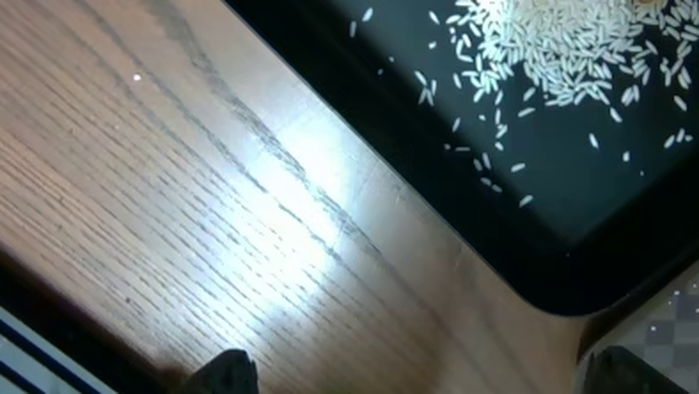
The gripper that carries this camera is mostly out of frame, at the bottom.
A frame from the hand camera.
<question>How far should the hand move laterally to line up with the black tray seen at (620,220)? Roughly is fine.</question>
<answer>Right by 9 cm</answer>
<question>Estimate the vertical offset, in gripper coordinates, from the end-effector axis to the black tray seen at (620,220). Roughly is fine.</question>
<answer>Down by 5 cm</answer>
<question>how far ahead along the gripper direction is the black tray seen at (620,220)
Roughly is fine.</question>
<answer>14 cm</answer>
